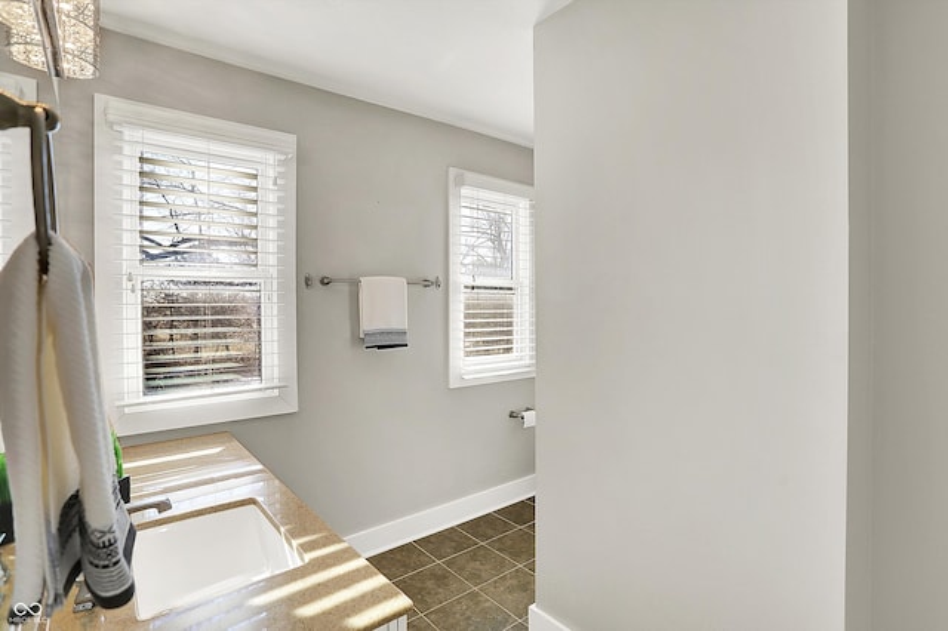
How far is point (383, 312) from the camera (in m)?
2.62
